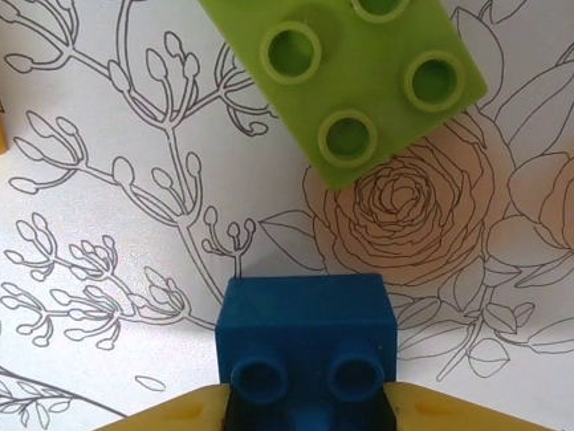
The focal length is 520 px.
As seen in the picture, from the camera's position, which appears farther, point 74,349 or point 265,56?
point 74,349

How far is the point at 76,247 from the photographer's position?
10.6cm

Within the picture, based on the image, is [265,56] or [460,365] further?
[460,365]

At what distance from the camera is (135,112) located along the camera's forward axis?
0.096 meters

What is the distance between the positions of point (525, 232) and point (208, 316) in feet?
0.220

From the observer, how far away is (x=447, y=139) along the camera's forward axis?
0.316ft

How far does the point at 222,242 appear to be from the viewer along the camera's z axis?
10.4cm

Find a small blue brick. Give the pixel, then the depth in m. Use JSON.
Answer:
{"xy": [302, 330], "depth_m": 0.089}

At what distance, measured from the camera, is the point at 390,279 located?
0.106 metres

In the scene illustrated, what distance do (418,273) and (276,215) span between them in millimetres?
31

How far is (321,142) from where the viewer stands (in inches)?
3.23

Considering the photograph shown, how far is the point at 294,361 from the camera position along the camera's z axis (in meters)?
0.091

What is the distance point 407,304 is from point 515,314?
0.023 metres

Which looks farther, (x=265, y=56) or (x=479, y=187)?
(x=479, y=187)

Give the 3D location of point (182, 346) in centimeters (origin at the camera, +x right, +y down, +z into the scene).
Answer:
(-2.3, 2.8, 11.3)

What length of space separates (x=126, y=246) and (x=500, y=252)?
7.6cm

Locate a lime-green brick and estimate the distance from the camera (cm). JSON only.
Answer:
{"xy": [325, 39], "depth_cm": 7.9}

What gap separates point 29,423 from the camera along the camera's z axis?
120 millimetres

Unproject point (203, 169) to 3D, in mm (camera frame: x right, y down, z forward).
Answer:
(-16, -9, 100)
